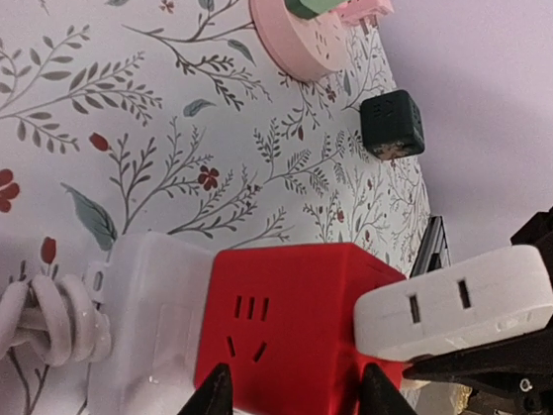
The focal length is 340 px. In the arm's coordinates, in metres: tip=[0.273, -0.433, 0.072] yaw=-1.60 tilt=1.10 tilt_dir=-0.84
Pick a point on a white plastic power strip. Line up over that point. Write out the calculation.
White plastic power strip: at (146, 339)
Going straight down, the gripper lands at: (297, 381)
Gap right in the image ≈ -0.024 m
Gap up in the image ≈ 0.009 m
Image right, in the arm's axes = (cos(yaw), sin(yaw)) = (cos(-1.60), sin(-1.60)) = (-0.029, -1.000)
Image up, in the arm's axes = (-sin(yaw), cos(yaw)) = (1.000, -0.029)
Move = gap right · image right + gap up · image up = -0.024 · (-0.029, -1.000) + 0.009 · (1.000, -0.029) = (0.010, 0.024) m
Target = tip + move = (0.273, -0.433) + (0.010, 0.024) = (0.283, -0.409) m
Distance to move = √(0.010² + 0.024²) = 0.026 m
Lined up to begin with (within 0.02 m)? 0.026 ≥ 0.02, so no
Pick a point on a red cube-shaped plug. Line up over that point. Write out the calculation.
Red cube-shaped plug: at (279, 334)
Going straight down, the gripper lands at: (297, 381)
Gap right in the image ≈ -0.002 m
Gap up in the image ≈ 0.015 m
Image right, in the arm's axes = (cos(yaw), sin(yaw)) = (cos(-1.60), sin(-1.60)) = (-0.029, -1.000)
Image up, in the arm's axes = (-sin(yaw), cos(yaw)) = (1.000, -0.029)
Move = gap right · image right + gap up · image up = -0.002 · (-0.029, -1.000) + 0.015 · (1.000, -0.029) = (0.015, 0.002) m
Target = tip + move = (0.273, -0.433) + (0.015, 0.002) = (0.288, -0.431) m
Distance to move = √(0.015² + 0.002²) = 0.015 m
Lined up to begin with (within 0.02 m)? 0.015 < 0.02, so yes
